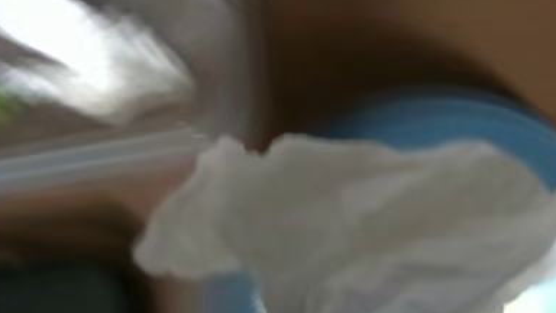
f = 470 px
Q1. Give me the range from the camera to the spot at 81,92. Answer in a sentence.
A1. In this image, the depth of the spot at 81,92 is roughly 29 cm.

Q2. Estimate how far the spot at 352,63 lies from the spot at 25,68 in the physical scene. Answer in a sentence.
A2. The actual distance between the spot at 25,68 and the spot at 352,63 is close to 20 cm.

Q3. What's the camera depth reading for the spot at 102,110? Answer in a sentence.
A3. Seen from the camera, the spot at 102,110 lies at a depth of 29 cm.

